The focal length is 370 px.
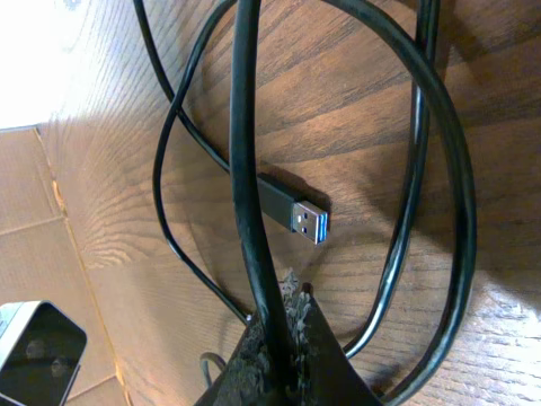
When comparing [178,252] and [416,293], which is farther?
[178,252]

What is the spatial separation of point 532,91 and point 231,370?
79 mm

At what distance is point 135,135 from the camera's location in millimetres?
282

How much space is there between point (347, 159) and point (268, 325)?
0.062 meters

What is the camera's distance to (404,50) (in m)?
0.082

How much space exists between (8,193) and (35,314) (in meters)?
0.772

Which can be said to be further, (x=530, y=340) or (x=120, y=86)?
(x=120, y=86)

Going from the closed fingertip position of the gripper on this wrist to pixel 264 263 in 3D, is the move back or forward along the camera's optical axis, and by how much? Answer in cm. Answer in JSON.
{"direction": "back", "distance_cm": 2.3}

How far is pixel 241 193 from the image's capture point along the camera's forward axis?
7.0 cm

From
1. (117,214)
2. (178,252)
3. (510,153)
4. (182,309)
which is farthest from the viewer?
(117,214)

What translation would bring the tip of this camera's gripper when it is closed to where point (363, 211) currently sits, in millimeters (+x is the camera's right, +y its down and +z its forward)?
(27, -32, 21)

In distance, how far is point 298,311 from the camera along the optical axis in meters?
0.085

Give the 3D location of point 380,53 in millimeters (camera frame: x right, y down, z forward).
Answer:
(29, -40, 96)

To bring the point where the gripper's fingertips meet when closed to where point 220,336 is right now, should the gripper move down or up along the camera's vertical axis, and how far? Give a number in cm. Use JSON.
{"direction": "down", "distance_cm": 5.6}

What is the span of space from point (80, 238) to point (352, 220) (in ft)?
2.383

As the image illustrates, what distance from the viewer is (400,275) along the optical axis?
11.1 centimetres

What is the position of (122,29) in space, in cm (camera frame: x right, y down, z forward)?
(-9.9, -11.6, 24.6)

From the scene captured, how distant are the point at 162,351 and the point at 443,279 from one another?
1.236ft

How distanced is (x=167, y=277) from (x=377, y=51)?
0.267 m

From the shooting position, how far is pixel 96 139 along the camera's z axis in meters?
0.391

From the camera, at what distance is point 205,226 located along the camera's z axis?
0.220 metres

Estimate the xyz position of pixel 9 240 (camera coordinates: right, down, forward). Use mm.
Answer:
(-551, 80, 781)

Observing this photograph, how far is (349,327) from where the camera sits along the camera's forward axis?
137mm

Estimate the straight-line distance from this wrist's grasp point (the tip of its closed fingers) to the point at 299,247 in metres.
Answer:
0.057

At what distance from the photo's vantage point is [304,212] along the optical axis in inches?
5.23

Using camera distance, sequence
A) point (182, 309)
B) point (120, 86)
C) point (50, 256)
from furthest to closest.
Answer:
1. point (50, 256)
2. point (182, 309)
3. point (120, 86)
